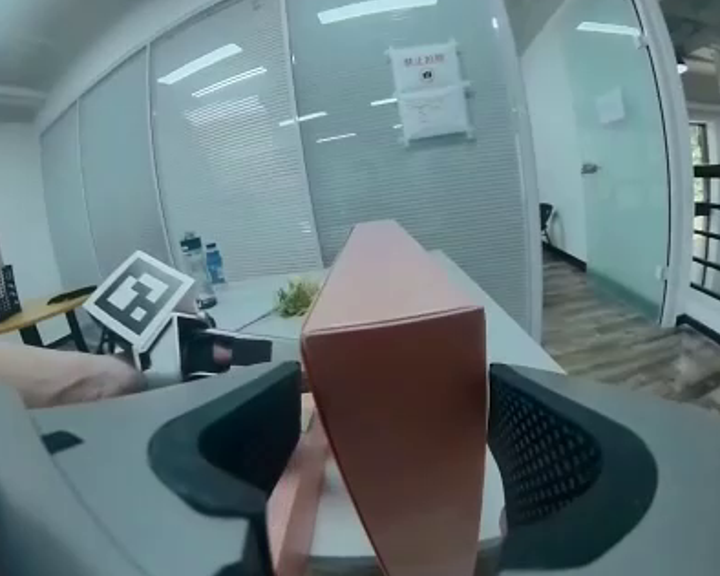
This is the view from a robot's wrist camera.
Q1. dist pixel 450,86 to the upright box at pixel 399,388? A rough figure will do.
A1. 139 cm.

Q2. I need to know if pixel 450,86 is closer than 60 cm to the camera. Return a boolean.
A2. False

Q3. Could you estimate how far the upright box at pixel 399,388 is from the camera? A rough figure will do.
A3. 9 cm.

Q4. What's the spatial distance between pixel 507,443 and pixel 377,361? A rough figure will do.
A4. 5 cm.

